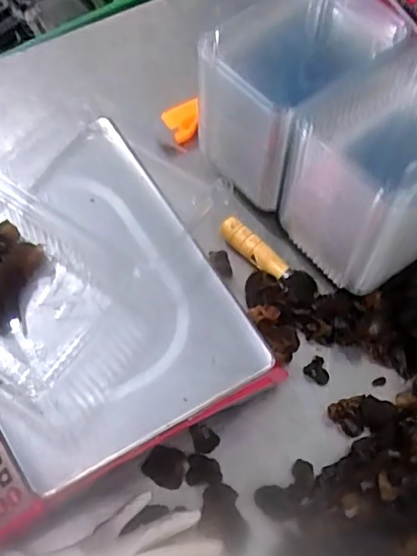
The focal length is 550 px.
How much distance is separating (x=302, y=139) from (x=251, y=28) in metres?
0.164

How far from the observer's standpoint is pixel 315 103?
1.740 ft

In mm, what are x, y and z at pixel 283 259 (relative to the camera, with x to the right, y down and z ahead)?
(83, -15, 626)

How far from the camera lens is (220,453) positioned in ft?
1.690

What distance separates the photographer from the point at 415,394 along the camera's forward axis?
0.534 meters

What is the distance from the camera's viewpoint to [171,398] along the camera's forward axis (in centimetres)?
43.2

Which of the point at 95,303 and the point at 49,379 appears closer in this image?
the point at 49,379

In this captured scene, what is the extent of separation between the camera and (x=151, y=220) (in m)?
0.512

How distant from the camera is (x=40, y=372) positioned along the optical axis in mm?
439

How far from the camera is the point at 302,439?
52.6 cm

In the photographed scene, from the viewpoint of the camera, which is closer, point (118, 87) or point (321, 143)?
point (321, 143)

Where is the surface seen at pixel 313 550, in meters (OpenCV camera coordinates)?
(0.097, 0.249, 0.463)

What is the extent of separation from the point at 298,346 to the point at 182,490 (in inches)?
7.43

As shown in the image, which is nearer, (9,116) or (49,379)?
(49,379)

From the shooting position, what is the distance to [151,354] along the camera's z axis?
0.455 m

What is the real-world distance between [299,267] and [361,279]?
0.084m

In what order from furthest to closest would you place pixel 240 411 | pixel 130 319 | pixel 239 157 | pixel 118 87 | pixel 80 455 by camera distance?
pixel 118 87, pixel 239 157, pixel 240 411, pixel 130 319, pixel 80 455

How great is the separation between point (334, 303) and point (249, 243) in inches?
4.34

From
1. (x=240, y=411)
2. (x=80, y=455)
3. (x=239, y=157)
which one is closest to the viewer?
(x=80, y=455)

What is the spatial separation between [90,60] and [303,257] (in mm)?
371

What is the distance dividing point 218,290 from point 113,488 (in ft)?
0.690

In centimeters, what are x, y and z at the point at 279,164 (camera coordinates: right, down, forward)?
(7.0, -10.5, 58.3)

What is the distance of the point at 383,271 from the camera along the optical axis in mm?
553
